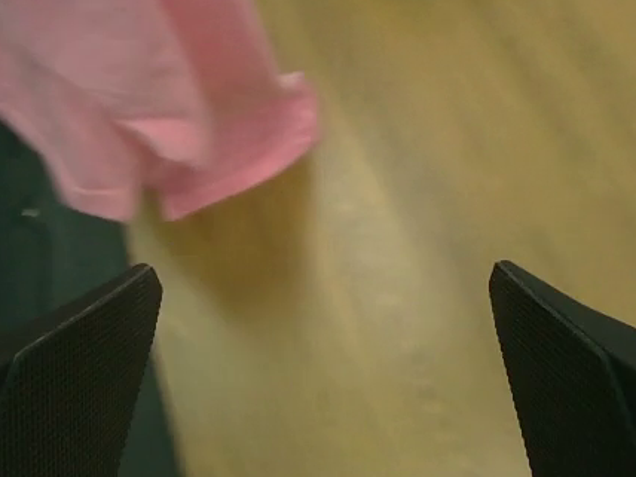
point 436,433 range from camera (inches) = 17.1
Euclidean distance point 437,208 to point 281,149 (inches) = 5.6
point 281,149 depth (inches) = 19.5
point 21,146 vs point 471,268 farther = point 21,146
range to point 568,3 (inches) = 22.2
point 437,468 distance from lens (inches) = 16.7
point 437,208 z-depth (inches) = 19.6
